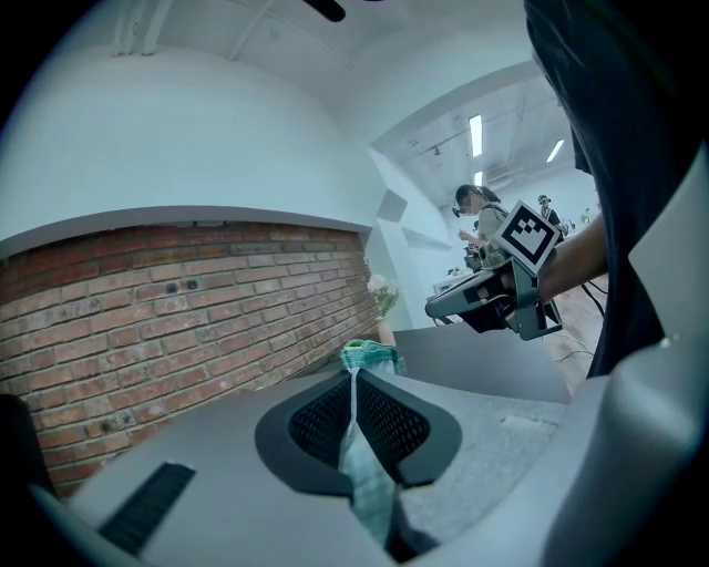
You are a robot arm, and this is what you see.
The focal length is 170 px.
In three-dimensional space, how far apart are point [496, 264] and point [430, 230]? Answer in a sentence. Point [496, 264] and point [430, 230] sit about 269.4 cm from each other.
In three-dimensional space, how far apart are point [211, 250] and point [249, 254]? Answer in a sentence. Point [211, 250] and point [249, 254] sit about 15.6 cm from each other.
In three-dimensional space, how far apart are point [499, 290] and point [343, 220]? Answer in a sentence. Point [499, 290] and point [343, 220] sit about 88.9 cm from each other.
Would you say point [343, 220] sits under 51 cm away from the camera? No.
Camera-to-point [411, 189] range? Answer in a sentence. By my estimate, point [411, 189] is 252.8 cm from the camera.
